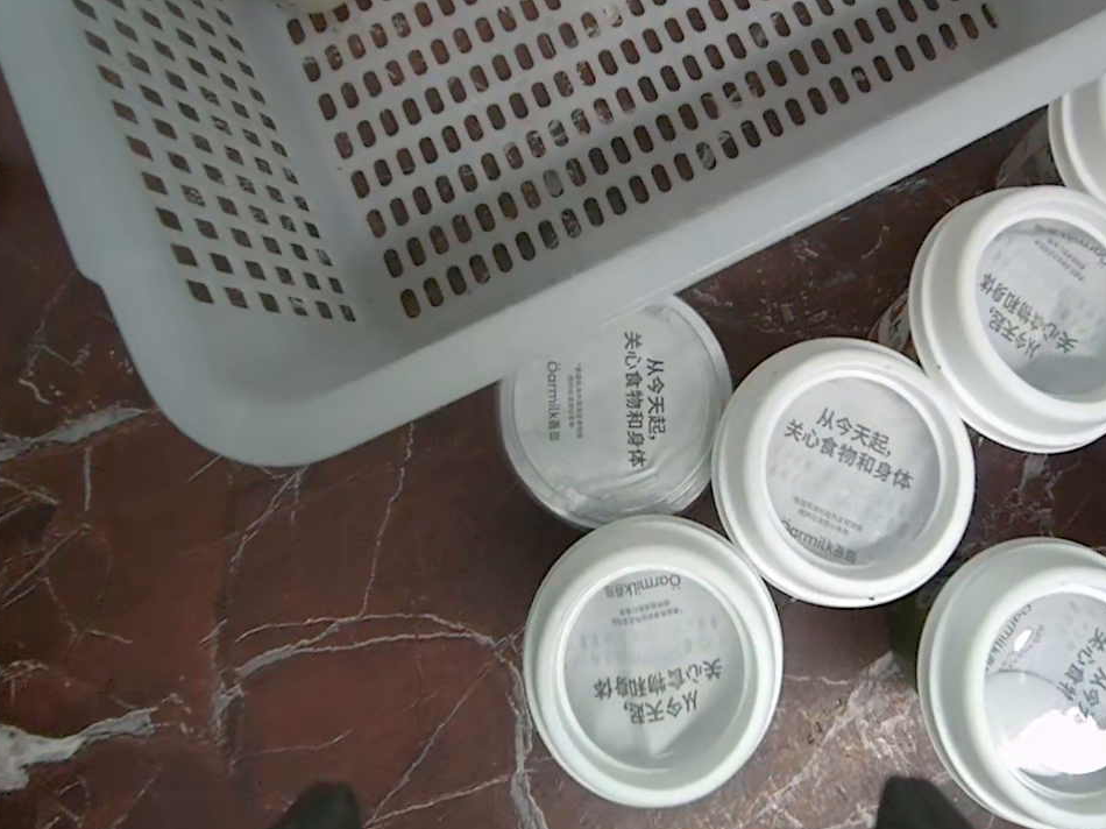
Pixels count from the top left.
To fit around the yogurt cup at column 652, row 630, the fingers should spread 6.8 cm.
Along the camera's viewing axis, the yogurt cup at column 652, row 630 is 21.9 cm out.
